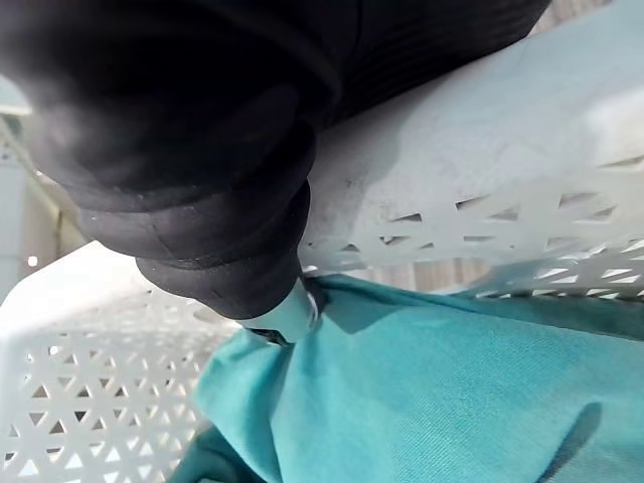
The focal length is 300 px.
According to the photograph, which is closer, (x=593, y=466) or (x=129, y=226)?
(x=129, y=226)

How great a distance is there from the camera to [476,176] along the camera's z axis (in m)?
0.059

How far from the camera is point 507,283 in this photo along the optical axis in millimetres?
101

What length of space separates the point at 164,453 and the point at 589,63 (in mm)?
233

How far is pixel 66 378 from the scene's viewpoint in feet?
0.482

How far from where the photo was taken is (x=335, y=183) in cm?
6.9

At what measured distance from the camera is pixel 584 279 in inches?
3.72

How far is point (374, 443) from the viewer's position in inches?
3.94

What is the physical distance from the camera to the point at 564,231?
0.071 metres

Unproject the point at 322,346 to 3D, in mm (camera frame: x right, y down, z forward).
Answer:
(2, 37, 121)

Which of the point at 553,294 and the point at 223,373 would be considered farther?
the point at 223,373

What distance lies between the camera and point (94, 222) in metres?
0.053

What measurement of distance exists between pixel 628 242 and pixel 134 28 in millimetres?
107

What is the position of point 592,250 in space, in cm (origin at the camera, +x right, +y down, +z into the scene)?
(7.0, -0.1, 7.8)

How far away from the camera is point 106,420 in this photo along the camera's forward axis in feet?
0.522

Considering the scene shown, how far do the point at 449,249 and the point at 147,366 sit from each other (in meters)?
0.175

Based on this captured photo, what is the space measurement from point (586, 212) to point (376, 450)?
8.9cm

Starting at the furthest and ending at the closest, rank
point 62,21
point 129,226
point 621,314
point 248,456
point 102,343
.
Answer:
point 102,343, point 248,456, point 621,314, point 129,226, point 62,21

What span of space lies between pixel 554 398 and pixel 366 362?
5.2 centimetres

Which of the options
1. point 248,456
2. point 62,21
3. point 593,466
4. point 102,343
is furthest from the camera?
point 102,343

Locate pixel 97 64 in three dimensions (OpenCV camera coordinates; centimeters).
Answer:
(-2.5, -2.1, 3.4)

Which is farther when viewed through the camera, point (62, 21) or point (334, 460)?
point (334, 460)

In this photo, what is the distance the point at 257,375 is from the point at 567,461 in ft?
0.337
